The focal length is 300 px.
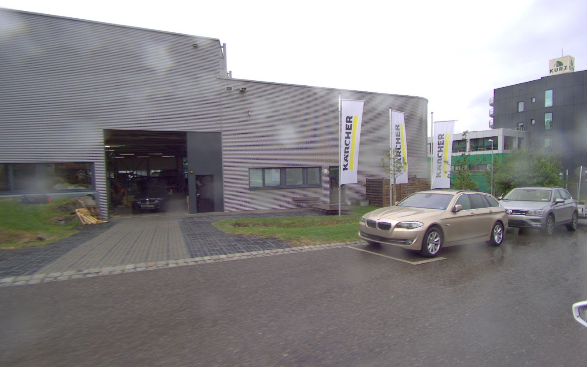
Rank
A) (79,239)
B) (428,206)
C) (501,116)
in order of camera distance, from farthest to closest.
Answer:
(501,116) > (79,239) > (428,206)

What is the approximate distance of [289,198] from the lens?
1940 cm

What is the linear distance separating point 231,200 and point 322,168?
638 cm

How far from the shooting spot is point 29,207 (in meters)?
11.9

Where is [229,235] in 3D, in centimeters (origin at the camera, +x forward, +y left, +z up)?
(854, 189, -136)

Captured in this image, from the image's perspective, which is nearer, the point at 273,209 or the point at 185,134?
the point at 273,209

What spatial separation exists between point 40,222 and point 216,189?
8272 mm

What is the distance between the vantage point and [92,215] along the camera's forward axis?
13.8m

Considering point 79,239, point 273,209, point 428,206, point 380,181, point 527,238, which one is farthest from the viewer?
point 380,181

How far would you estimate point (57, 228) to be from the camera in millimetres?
9905

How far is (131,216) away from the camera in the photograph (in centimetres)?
1508

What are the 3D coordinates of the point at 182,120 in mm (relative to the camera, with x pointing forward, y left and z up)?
(16725, 6271, 3477)

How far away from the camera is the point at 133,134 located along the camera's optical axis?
1947 cm

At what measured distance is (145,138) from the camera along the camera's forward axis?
2186cm

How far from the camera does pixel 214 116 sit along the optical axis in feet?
57.0

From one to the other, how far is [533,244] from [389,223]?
6.78 meters

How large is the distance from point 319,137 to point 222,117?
6.44m

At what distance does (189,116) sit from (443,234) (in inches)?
571

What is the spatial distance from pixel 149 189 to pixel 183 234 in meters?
10.7

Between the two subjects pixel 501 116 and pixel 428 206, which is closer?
pixel 428 206

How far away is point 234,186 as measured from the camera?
59.1 ft

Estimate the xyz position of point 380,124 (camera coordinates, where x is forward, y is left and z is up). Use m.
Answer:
(21.94, -6.17, 4.27)

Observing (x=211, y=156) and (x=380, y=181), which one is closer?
(x=211, y=156)
